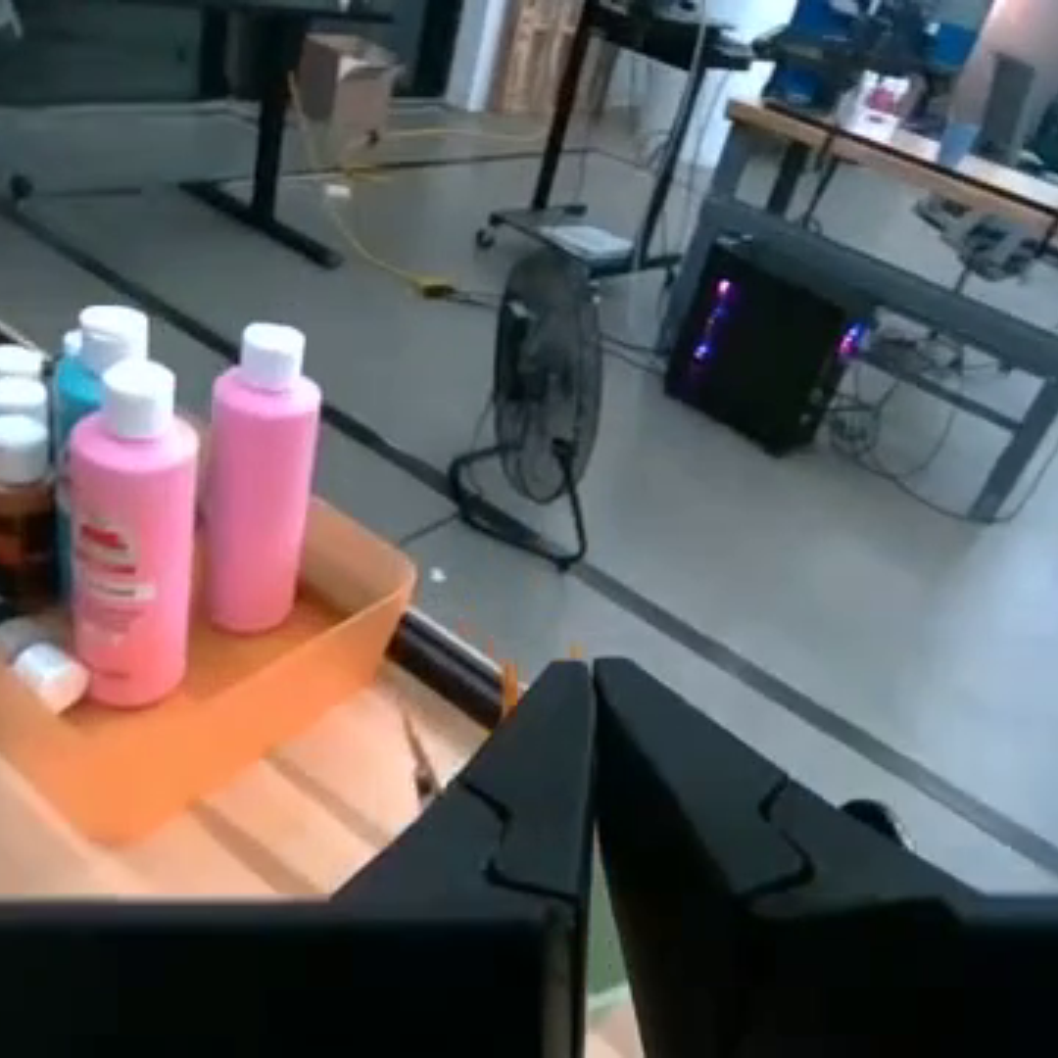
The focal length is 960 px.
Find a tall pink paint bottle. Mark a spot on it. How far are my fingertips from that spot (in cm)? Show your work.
Where the fingertips would meet: pixel (605, 690), depth ≈ 10.9 cm
Tall pink paint bottle: pixel (130, 442), depth ≈ 37.5 cm
Ahead = object depth − fingertip depth = 37.5 − 10.9 = 26.6 cm
Right of the fingertips ≈ -16.2 cm
Down from the fingertips ≈ -5.3 cm
Total distance = √(ahead² + right² + down²) = √(26.6² + (-16.2)² + (-5.3)²) = 31.6 cm
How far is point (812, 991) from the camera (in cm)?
4.8
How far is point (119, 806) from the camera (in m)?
0.37
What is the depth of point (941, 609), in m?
2.32
